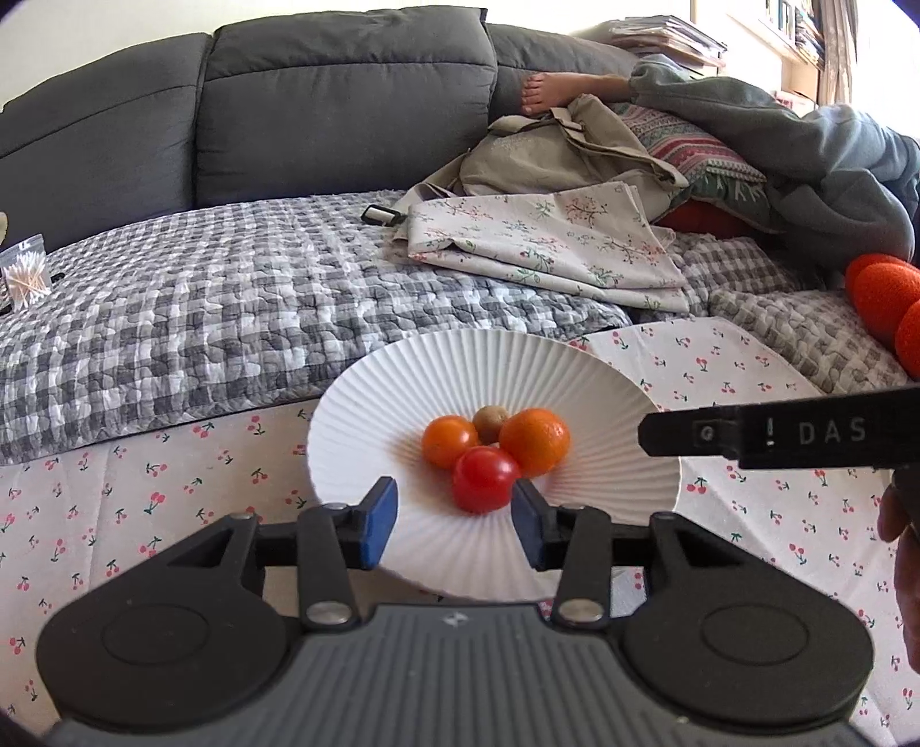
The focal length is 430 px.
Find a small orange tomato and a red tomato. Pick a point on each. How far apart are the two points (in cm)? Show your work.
Small orange tomato: at (448, 436), depth ≈ 25.0 cm
Red tomato: at (487, 473), depth ≈ 22.3 cm
Offset in the image plane ≈ 2.6 cm
Depth offset = 25.0 - 22.3 = 2.7 cm
Straight-line distance = √(offset in the image plane² + depth offset²) = √(2.6² + 2.7²) = 3.7 cm
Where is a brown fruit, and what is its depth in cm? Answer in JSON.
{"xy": [490, 418], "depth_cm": 27.2}
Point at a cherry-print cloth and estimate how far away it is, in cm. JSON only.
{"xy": [154, 478], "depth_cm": 24.0}
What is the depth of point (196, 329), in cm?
29.4
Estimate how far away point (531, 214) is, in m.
0.522
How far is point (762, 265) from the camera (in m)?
0.517
